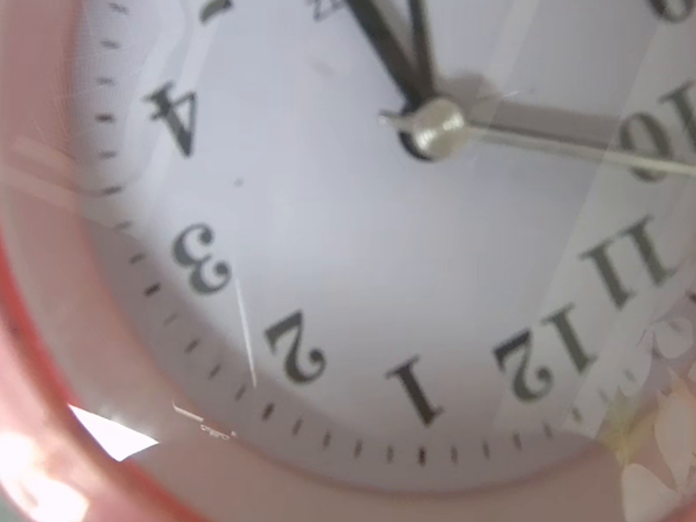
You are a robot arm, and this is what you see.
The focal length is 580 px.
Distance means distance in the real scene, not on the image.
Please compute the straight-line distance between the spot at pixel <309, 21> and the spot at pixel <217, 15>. 0.4 inches
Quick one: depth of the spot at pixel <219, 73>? 2.8 inches
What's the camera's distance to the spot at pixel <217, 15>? 2.7 inches
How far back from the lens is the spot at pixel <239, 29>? 2.7 inches
